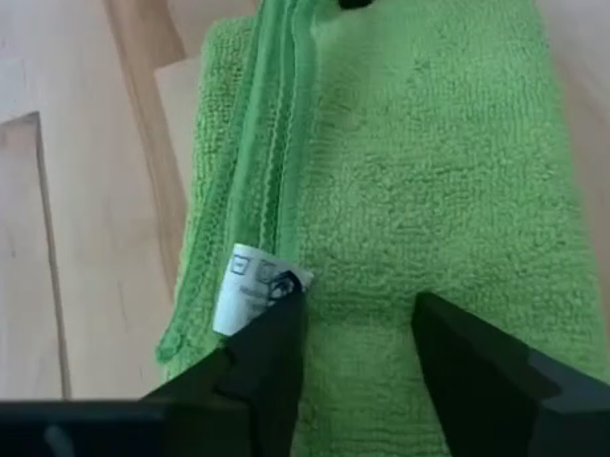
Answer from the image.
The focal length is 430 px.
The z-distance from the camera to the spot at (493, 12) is 131 mm.
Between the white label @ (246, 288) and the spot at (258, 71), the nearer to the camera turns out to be the white label @ (246, 288).
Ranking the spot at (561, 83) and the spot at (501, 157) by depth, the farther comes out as the spot at (561, 83).
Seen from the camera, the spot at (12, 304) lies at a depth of 129 mm.
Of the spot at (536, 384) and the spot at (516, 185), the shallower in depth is the spot at (536, 384).
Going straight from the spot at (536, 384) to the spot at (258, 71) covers 107 mm.
